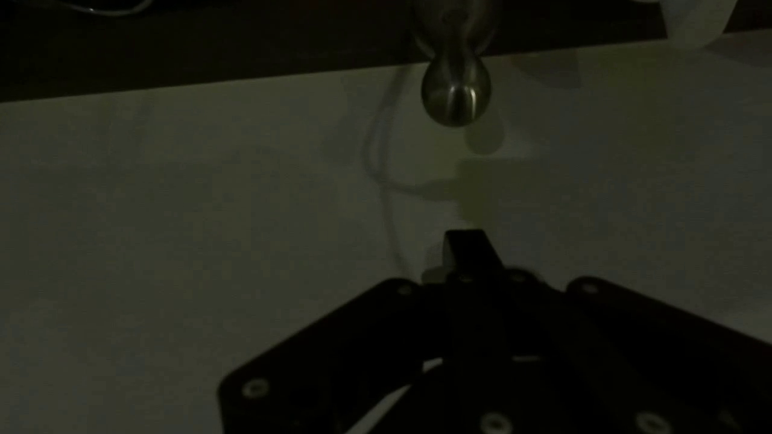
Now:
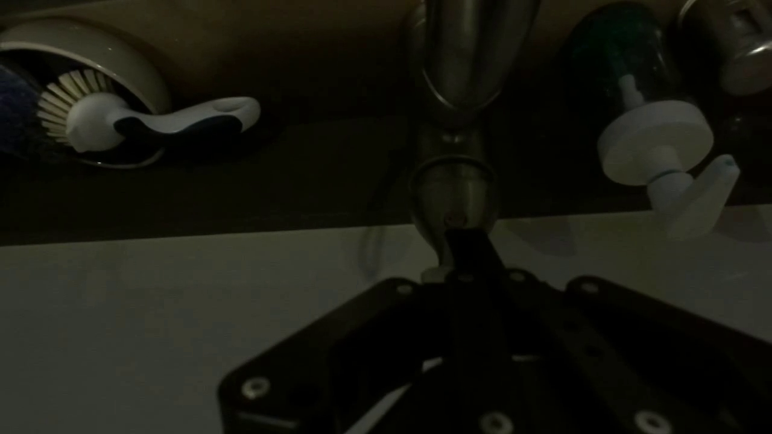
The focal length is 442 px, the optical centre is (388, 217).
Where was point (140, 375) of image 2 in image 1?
[162, 214]
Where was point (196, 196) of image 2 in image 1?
[195, 43]
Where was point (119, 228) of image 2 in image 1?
[123, 79]
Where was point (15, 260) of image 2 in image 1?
[28, 115]
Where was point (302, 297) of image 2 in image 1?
[308, 139]
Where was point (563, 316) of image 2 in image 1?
on the gripper
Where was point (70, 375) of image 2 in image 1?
[99, 216]
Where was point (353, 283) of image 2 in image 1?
[357, 124]
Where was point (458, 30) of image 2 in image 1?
out of view
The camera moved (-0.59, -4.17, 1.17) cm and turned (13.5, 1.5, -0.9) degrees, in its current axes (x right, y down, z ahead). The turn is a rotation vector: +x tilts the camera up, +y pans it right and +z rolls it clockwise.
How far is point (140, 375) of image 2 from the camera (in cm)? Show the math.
Match in image 1: (162, 214)
Lens distortion: small
Without the rotation = (162, 214) rotated by (-13.5, -1.5, 0.9) degrees = (140, 317)
Shift in y = 317 - 375 = -58 px
Pixels from centre = 317 - 217 = 100 px
Depth = (focal length * move down - pixels from centre * move ahead) / shift = (442 * (-4.17) - 100 * 1.17) / (-58) = (-1843.14 - 117) / (-58) = -1960.14 / (-58) = 33.8 cm
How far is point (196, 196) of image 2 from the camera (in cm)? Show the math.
Match in image 1: (195, 43)
Lens distortion: small
Without the rotation = (195, 43) rotated by (-13.5, -1.5, 0.9) degrees = (195, 151)
Shift in y = 151 - 196 = -45 px
Pixels from centre = 151 - 217 = -66 px
Depth = (focal length * move down - pixels from centre * move ahead) / shift = (442 * (-4.17) - (-66) * 1.17) / (-45) = (-1843.14 - (-77.22)) / (-45) = -1765.92 / (-45) = 39.2 cm
